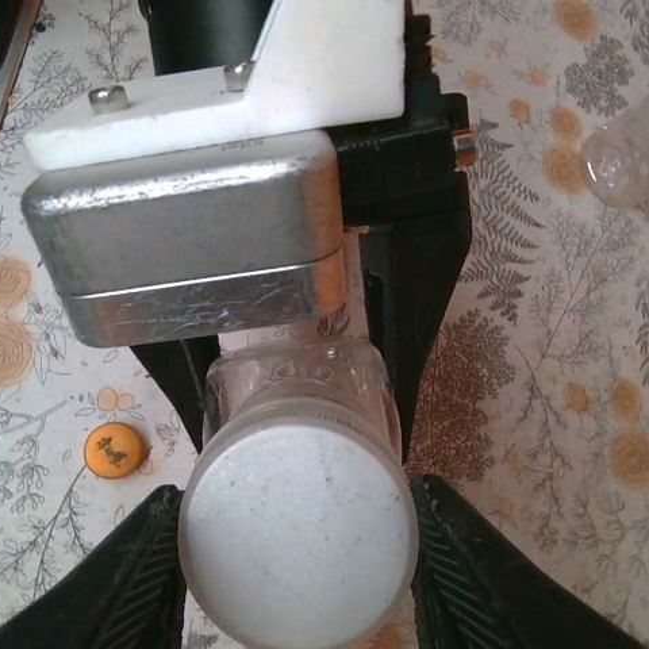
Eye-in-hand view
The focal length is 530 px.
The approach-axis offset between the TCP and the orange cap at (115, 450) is 14.4 centimeters.
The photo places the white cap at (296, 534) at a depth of 8.0 centimeters.
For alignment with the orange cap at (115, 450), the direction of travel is left.
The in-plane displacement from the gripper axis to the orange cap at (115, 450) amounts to 9.1 centimeters left and 10.8 centimeters down.
